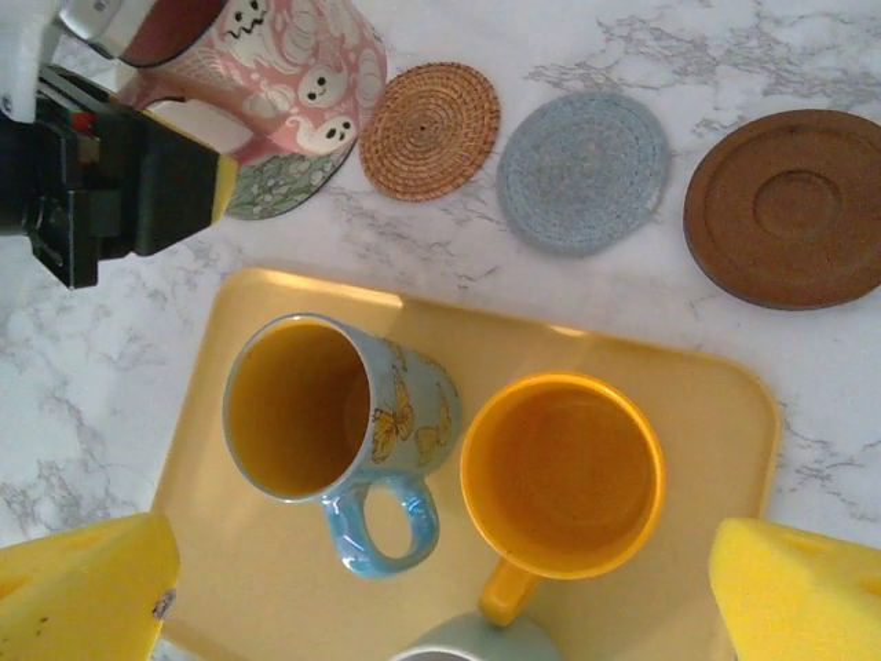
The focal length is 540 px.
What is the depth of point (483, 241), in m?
0.356
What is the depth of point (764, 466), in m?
0.268
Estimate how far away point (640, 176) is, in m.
0.320
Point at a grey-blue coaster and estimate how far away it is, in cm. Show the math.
Location: (582, 165)
Opposite edges: (507, 217), (659, 125)
Apparent span = √((659 − 507)² + (217 − 125)²) = 178 px
Physical span ≈ 10.4 cm
Distance = focal length × physical span / apparent span = 540 × 10.4 / 178 = 31.6 cm
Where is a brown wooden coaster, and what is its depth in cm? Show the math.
Location: (430, 134)
Opposite edges: (397, 199), (465, 66)
Apparent span = √((465 − 397)² + (199 − 66)²) = 149 px
Physical span ≈ 10.6 cm
Distance = focal length × physical span / apparent span = 540 × 10.6 / 149 = 38.4 cm
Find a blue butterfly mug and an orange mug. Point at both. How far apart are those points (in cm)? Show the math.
Blue butterfly mug: pixel (337, 412), depth ≈ 34.9 cm
Orange mug: pixel (565, 474), depth ≈ 29.9 cm
Offset across the image ≈ 13.7 cm
Depth offset = 34.9 − 29.9 = 5.0 cm
Total distance = √(offset across the image² + depth offset²) = √(13.7² + 5.0²) = 14.6 cm
